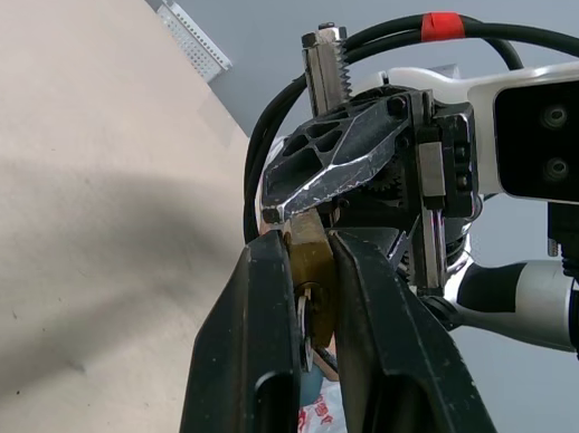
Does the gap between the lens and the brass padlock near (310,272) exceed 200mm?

No.

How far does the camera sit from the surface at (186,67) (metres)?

0.570m.

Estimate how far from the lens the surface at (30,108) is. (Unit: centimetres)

24.2cm.

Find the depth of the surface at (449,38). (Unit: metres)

0.166m.

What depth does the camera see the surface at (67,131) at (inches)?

10.3in.

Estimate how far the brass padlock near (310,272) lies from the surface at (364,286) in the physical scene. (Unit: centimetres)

1.7cm.

